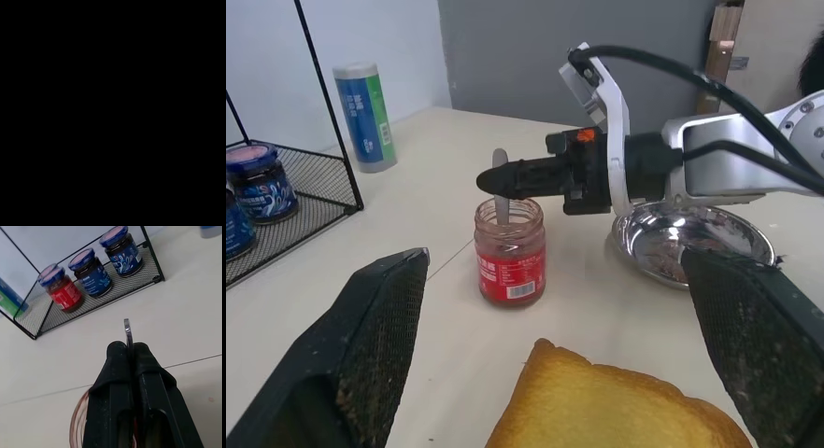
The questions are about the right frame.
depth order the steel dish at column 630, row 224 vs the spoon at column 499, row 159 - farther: The steel dish
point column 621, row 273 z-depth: 343 mm
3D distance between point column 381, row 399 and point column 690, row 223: 379 mm
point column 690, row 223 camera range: 387 mm
